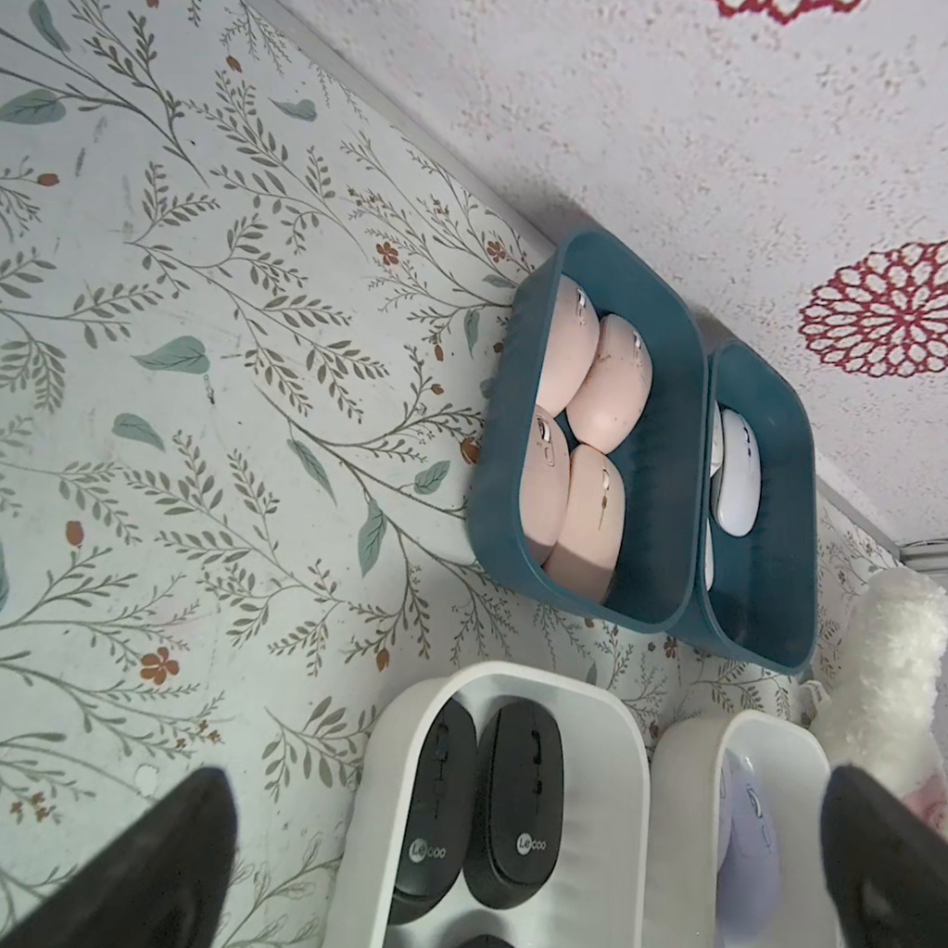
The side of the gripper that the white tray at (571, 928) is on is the right.
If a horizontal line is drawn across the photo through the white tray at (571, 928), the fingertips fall above it.
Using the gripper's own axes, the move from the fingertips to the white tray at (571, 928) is 2.0 cm to the right, 31.1 cm down and 14.2 cm forward.
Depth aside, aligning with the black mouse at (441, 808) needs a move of 4.7 cm to the left and 19.7 cm down.
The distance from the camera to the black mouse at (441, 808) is 30.4 cm.
